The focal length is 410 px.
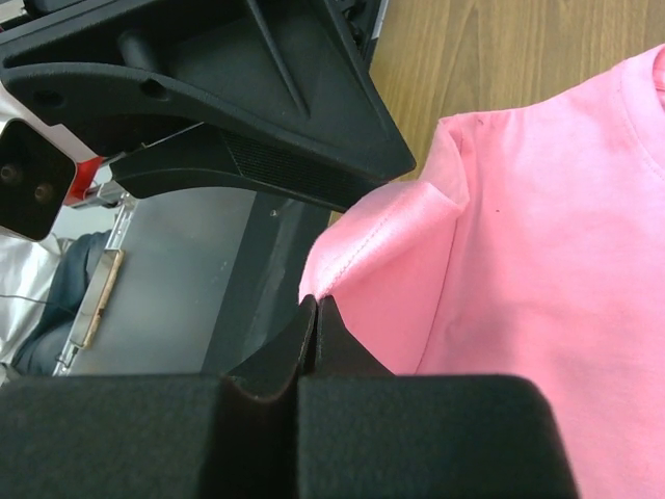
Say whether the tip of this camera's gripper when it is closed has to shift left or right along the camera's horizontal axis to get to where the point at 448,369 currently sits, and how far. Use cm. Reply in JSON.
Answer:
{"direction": "right", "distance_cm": 7.0}

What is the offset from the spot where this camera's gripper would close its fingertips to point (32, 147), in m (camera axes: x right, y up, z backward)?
(-0.112, 0.060, -0.008)

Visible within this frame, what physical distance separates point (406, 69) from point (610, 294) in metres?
0.25

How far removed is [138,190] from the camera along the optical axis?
19.0 centimetres

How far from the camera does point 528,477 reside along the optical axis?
0.03 metres

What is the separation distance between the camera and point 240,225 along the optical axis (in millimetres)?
447

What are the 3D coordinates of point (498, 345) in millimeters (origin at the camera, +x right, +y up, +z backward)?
(88, -50, -220)

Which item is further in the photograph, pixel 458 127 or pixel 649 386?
pixel 458 127

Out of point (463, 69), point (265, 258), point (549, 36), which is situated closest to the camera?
point (549, 36)

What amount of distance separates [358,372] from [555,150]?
0.22m

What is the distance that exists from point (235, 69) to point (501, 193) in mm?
181

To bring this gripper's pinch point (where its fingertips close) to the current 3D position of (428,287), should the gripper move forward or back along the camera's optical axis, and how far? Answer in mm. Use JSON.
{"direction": "forward", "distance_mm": 84}

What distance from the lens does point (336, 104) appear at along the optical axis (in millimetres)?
127

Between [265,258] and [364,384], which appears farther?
[265,258]

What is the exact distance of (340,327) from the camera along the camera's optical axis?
0.11 metres

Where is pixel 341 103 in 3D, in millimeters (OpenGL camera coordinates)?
(2, 46, -127)

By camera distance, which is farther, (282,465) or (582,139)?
(582,139)

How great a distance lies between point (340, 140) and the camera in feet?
0.41

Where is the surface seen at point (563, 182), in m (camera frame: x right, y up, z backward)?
(0.128, 0.039, -0.227)

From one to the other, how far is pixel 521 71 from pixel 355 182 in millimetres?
196

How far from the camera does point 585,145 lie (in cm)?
22.6

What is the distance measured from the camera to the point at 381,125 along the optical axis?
12.5 centimetres

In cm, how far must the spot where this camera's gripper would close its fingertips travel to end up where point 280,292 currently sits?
22.4

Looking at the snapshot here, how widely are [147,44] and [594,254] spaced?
0.21m

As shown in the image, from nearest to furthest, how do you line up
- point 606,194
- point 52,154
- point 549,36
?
1. point 52,154
2. point 606,194
3. point 549,36

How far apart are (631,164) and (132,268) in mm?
611

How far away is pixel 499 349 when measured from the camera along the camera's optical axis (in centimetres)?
22.0
